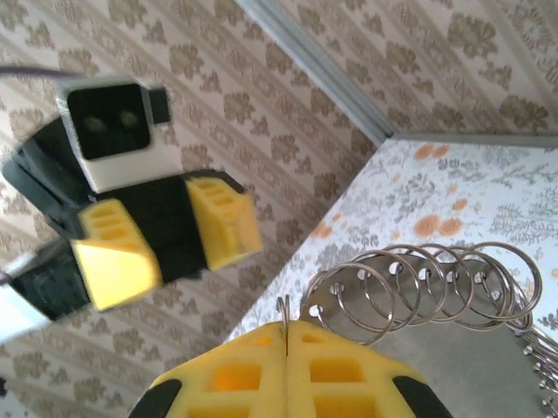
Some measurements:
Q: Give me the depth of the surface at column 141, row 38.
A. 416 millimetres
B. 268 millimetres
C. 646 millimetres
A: C.
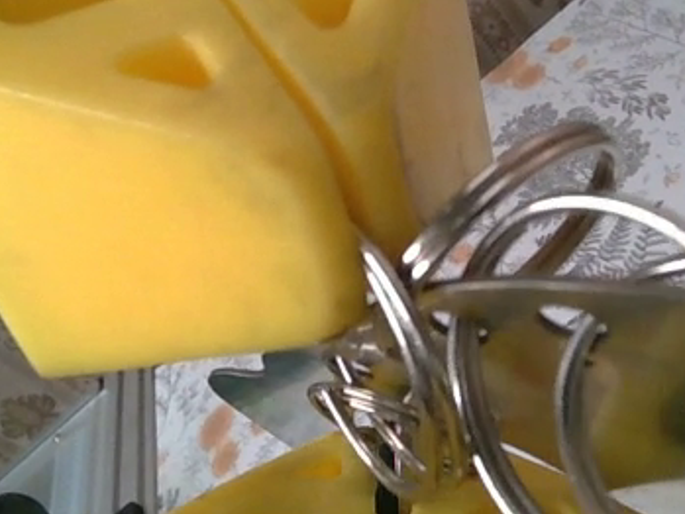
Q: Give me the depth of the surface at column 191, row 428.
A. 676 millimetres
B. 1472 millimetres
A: A.
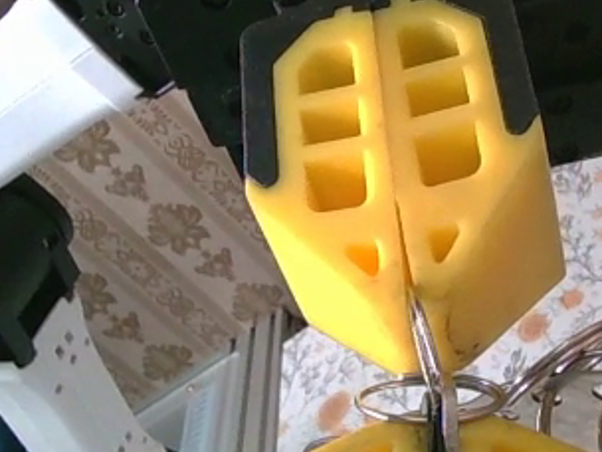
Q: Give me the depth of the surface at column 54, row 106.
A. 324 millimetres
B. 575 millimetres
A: A.
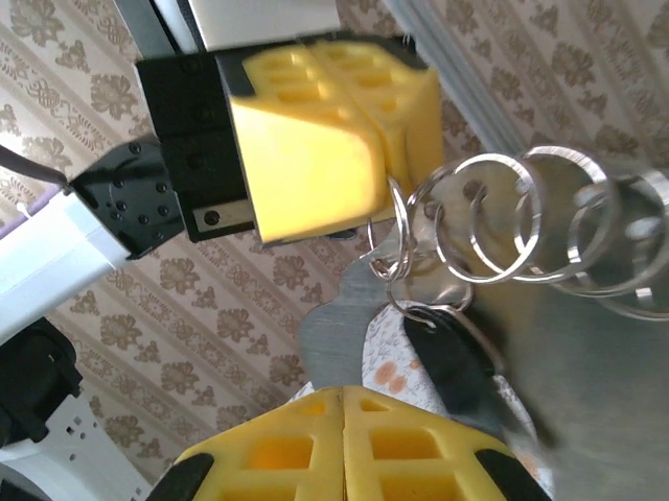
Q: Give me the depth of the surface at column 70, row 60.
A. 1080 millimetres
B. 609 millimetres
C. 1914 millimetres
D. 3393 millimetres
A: B.
